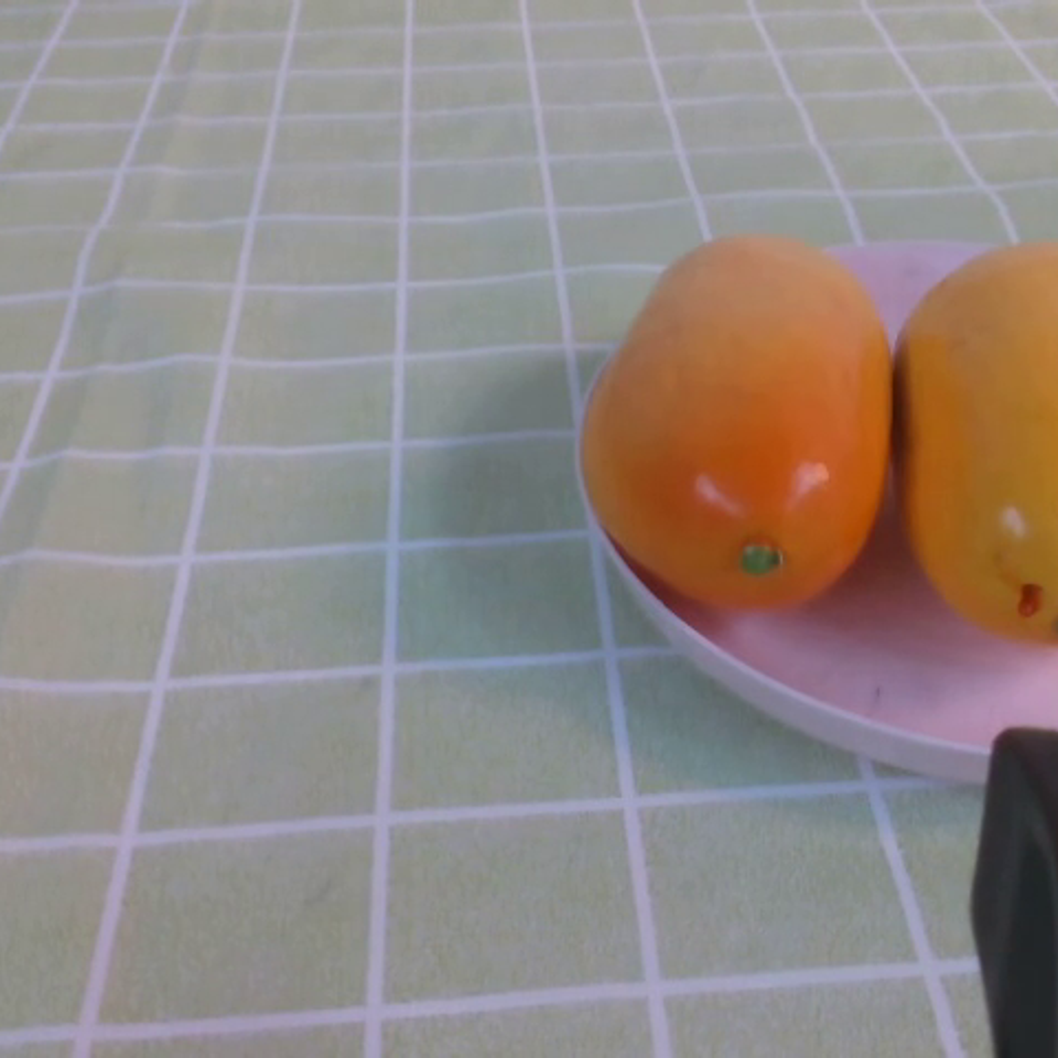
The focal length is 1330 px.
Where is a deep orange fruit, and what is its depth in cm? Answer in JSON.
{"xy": [746, 422], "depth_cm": 25.6}
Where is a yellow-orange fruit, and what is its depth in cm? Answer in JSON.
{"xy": [1056, 441], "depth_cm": 25.2}
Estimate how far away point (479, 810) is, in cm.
26.2
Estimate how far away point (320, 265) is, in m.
0.417
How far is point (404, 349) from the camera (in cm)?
38.1
